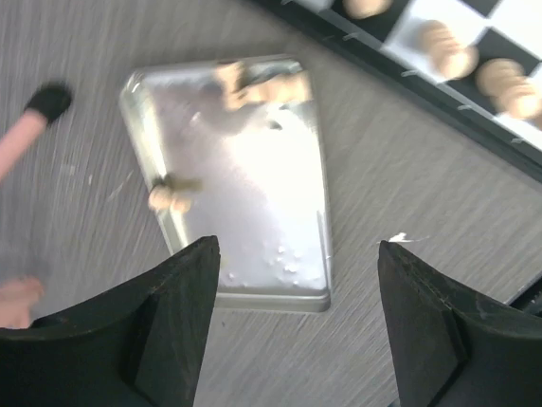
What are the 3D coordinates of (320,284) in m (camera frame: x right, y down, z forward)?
(0.039, 0.063, 0.319)

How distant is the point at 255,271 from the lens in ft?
1.071

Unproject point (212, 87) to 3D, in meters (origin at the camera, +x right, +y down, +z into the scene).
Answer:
(-0.035, -0.071, 0.255)

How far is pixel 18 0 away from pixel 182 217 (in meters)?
0.169

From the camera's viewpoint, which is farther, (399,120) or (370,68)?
(399,120)

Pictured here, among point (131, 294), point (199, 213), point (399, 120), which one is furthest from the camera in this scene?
point (199, 213)

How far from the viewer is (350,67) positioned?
0.762 ft

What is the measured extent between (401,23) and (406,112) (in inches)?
2.26

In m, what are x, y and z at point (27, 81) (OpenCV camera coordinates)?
(-0.162, -0.082, 0.283)

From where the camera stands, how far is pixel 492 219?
0.855 ft

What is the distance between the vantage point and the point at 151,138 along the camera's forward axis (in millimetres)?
285

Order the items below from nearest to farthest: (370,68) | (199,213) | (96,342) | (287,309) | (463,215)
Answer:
(96,342), (370,68), (463,215), (199,213), (287,309)

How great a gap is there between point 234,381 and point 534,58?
1.212 feet

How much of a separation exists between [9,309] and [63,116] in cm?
16.1

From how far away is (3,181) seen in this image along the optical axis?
33.4 centimetres

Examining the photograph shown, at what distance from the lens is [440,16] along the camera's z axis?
0.189 m

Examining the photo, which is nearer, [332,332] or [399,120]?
[399,120]

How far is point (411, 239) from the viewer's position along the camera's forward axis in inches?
11.11

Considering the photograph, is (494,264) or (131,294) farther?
(494,264)

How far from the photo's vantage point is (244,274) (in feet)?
1.084

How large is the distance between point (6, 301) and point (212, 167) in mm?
202

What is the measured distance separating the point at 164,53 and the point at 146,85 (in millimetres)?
26

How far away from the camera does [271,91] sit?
0.234 meters
